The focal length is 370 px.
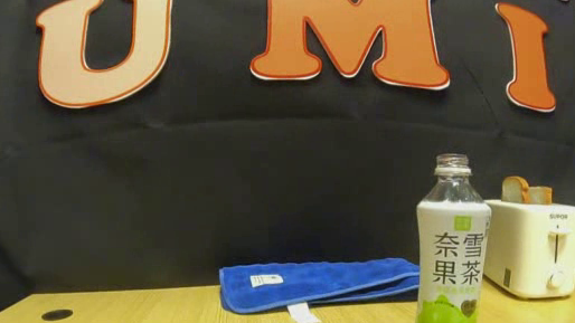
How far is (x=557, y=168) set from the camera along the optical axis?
2.045 ft

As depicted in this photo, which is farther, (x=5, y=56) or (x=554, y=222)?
(x=5, y=56)

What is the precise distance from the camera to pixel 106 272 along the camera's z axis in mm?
575

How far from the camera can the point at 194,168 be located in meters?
0.598

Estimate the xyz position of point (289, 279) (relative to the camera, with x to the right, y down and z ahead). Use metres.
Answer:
(0.004, 0.216, 0.549)

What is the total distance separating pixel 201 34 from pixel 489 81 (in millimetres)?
538

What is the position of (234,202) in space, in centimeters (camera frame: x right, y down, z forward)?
(-9.0, 7.9, 60.3)

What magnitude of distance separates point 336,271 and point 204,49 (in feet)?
1.631

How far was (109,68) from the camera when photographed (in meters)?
0.594

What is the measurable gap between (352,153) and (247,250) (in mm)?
266

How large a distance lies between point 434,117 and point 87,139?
0.613 metres

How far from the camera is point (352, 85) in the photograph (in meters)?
0.619

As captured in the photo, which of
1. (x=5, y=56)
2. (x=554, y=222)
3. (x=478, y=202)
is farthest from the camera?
(x=5, y=56)

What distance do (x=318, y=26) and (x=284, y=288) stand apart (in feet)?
1.722

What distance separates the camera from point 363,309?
472 mm

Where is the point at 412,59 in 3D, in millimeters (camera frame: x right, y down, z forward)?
(226, -229, 620)

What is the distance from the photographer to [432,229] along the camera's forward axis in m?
0.239

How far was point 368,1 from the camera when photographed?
0.625 metres

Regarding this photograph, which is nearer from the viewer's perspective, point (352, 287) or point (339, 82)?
point (352, 287)

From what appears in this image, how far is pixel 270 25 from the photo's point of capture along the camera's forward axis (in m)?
0.615

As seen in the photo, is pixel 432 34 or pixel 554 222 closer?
pixel 554 222

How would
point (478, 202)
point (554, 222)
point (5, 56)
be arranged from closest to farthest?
point (478, 202), point (554, 222), point (5, 56)

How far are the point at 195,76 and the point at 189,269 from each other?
0.392 meters
